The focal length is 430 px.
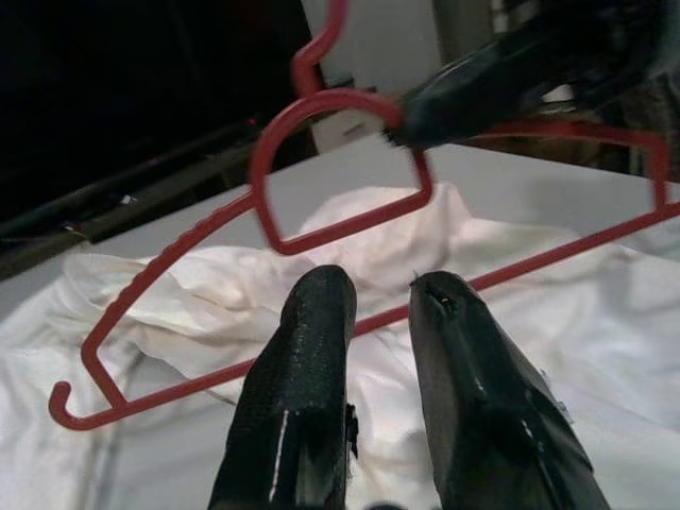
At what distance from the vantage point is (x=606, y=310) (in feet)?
0.67

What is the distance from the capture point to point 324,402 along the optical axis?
6.1cm

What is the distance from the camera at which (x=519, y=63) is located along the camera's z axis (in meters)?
0.17

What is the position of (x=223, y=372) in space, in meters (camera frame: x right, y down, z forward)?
(-0.068, 0.066, 0.243)

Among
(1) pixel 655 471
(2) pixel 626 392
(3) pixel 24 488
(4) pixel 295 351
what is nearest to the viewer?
(4) pixel 295 351

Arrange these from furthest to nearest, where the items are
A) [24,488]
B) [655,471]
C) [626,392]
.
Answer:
[24,488] > [626,392] > [655,471]

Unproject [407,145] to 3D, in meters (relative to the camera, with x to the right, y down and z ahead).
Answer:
(0.028, -0.048, 0.190)

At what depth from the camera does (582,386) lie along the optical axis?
0.561ft

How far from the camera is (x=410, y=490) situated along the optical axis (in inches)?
6.69

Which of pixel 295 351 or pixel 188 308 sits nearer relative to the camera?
pixel 295 351

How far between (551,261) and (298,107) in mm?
150

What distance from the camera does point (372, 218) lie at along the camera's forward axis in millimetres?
209

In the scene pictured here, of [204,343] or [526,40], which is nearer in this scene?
[526,40]

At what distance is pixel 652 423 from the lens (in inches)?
5.89

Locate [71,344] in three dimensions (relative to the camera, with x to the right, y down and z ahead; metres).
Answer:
(-0.225, 0.074, 0.357)

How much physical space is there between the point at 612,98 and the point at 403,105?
0.09 metres

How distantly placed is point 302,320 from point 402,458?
135 millimetres

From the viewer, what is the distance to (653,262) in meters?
0.22

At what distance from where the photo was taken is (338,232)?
0.690ft

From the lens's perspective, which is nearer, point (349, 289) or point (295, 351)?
point (295, 351)

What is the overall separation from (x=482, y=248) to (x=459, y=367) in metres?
0.22

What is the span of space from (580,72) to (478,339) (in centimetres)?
15.7

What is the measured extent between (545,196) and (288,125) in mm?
248
